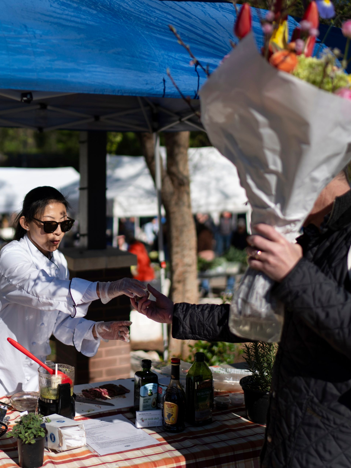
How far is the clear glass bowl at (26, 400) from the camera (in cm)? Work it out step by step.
Edges: (9, 399), (38, 399)
Physical size ~ 13.5 cm
Apparent size = 38 - 9 = 29 px
Focal length ~ 540 px
Depth = focal length * physical size / apparent size = 540 * 13.5 / 29 = 251.4 cm
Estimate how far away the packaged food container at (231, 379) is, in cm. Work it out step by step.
Edges: (211, 371), (251, 373)
Physical size ~ 22.3 cm
Apparent size = sqrt((251 - 211)**2 + (373 - 371)**2) = 40 px
Depth = focal length * physical size / apparent size = 540 * 22.3 / 40 = 301.1 cm
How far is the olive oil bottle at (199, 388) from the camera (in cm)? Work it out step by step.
Edges: (199, 352), (199, 425)
Physical size ~ 32.7 cm
Apparent size = 425 - 352 = 73 px
Depth = focal length * physical size / apparent size = 540 * 32.7 / 73 = 241.9 cm
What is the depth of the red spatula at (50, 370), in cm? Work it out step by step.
Edges: (9, 337), (73, 386)
Physical size ~ 36.7 cm
Apparent size = sqrt((73 - 9)**2 + (386 - 337)**2) = 81 px
Depth = focal length * physical size / apparent size = 540 * 36.7 / 81 = 244.7 cm
